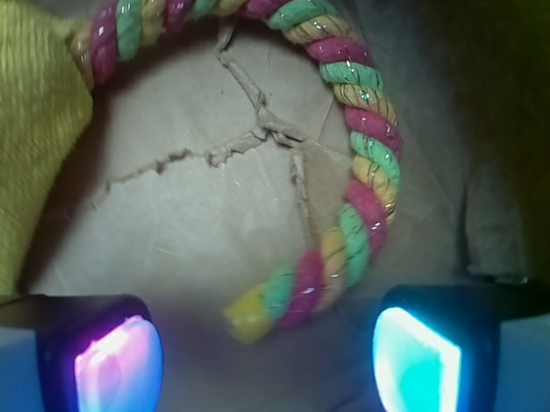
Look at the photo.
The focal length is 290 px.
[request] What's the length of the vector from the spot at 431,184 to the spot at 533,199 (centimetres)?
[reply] 3.4 centimetres.
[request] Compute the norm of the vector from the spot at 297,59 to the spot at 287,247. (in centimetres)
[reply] 7.4 centimetres.
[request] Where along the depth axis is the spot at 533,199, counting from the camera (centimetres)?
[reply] 9.1 centimetres.
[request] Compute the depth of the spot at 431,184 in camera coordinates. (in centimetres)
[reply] 11.7 centimetres.
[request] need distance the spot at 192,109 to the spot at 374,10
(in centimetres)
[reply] 8.4 centimetres.
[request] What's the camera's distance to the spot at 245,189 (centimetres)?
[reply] 10.8 centimetres.
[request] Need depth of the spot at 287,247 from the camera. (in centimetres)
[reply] 10.8 centimetres.
